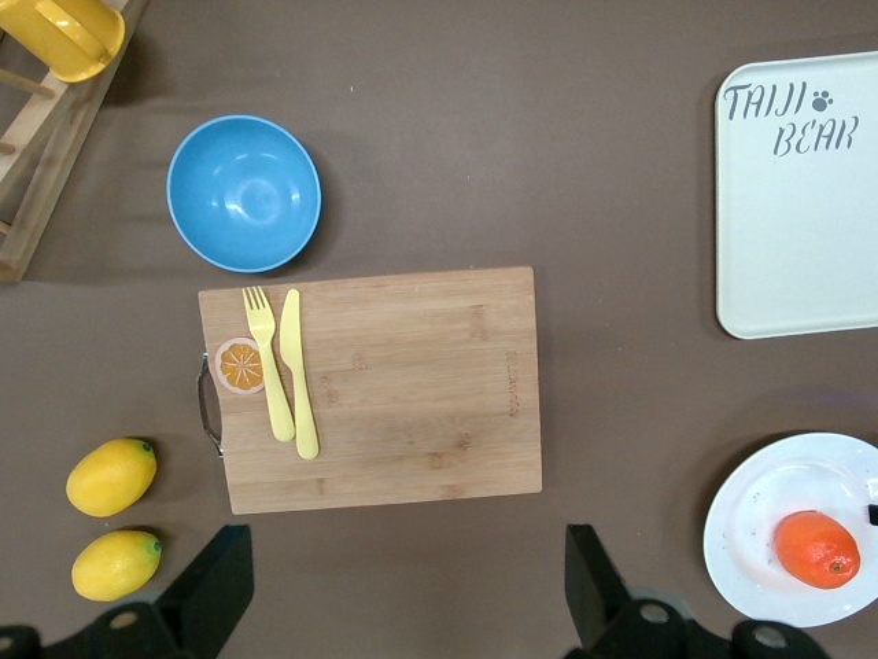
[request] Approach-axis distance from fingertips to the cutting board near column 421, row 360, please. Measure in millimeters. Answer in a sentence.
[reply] The gripper's remaining advance to be level with the cutting board near column 421, row 360 is 373 millimeters.
